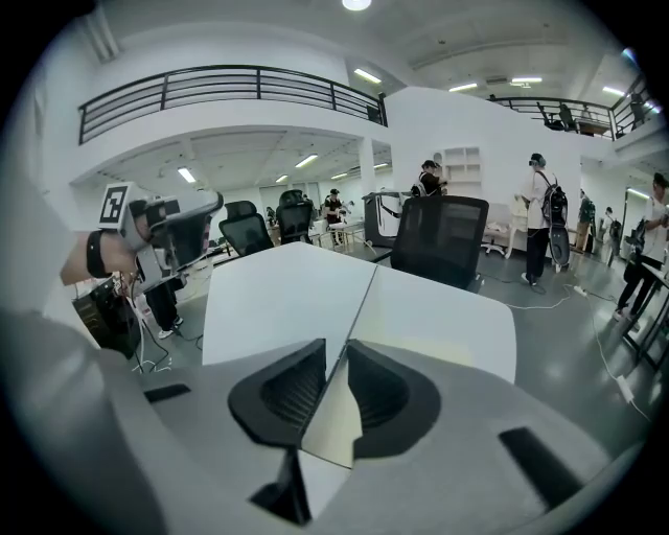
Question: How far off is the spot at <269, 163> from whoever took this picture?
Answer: 3.99 m

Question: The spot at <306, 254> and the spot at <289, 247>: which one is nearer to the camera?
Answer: the spot at <306, 254>

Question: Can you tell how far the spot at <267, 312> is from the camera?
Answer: 0.39 m

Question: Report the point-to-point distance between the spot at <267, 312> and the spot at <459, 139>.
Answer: 3.84 m

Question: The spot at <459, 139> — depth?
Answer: 2.01 m

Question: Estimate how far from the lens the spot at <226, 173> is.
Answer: 3.87 m

